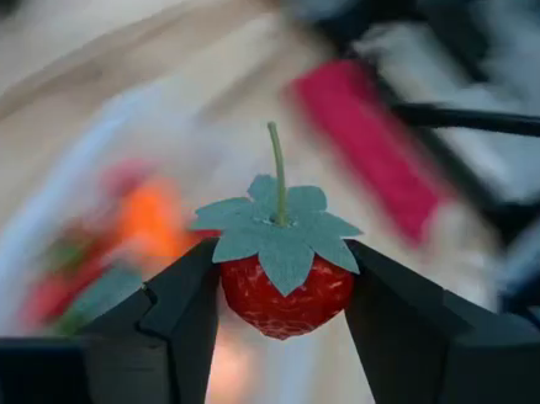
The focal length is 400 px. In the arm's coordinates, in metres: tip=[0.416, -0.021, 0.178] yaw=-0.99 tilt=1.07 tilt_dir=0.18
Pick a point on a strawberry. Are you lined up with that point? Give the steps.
Strawberry: pixel (285, 285)
Where the gripper would land if it went straight down: (280, 256)
Error right in the picture ≈ -0.013 m
Error up in the picture ≈ -0.016 m
Picture right, in the arm's axes = (cos(yaw), sin(yaw)) = (cos(-0.99), sin(-0.99)) = (0.549, -0.836)
Picture up, in the arm's axes = (-sin(yaw), cos(yaw)) = (0.836, 0.549)
Move = error right × picture right + error up × picture up = -0.013 × (0.549, -0.836) + (-0.016) × (0.836, 0.549) = (-0.021, 0.002) m
New position = tip + move = (0.416, -0.021) + (-0.021, 0.002) = (0.395, -0.019) m
Length of the move = √((-0.021)² + 0.002²) = 0.021 m
Lined up (within 0.02 m)? 0.021 ≥ 0.02, so no
